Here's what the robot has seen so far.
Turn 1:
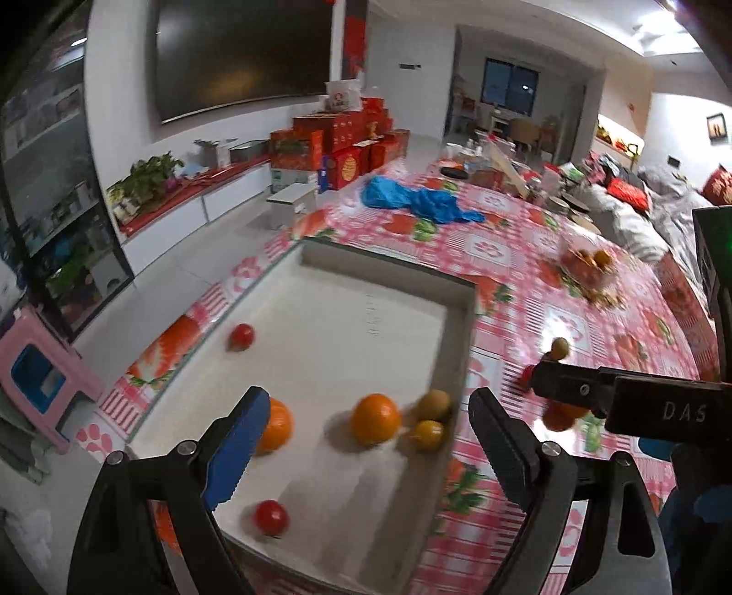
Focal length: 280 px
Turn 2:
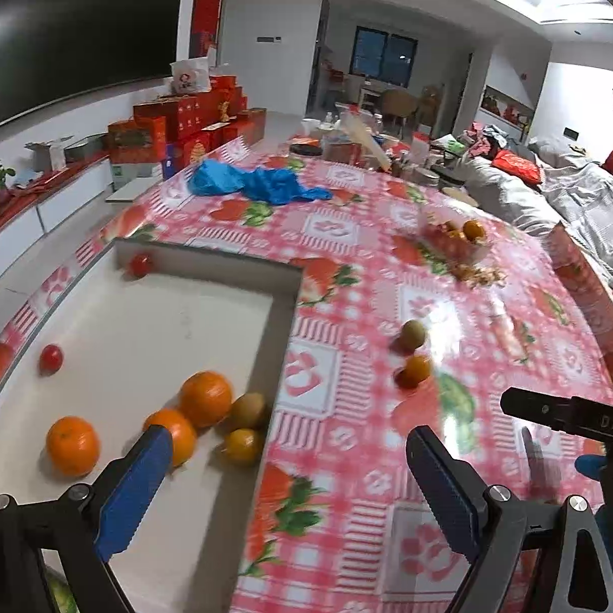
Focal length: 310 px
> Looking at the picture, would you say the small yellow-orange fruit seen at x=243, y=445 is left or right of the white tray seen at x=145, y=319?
Right.
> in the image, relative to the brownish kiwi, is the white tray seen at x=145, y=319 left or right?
Left.
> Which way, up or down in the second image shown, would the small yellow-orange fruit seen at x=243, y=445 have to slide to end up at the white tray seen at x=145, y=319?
Up.
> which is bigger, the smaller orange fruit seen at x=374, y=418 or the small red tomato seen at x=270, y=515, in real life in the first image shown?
The smaller orange fruit.
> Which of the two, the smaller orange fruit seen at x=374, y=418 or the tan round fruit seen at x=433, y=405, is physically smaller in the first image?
The tan round fruit.
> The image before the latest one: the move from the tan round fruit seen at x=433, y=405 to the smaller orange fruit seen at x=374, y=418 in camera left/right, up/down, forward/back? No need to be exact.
4 cm to the left / 0 cm down / 2 cm back.
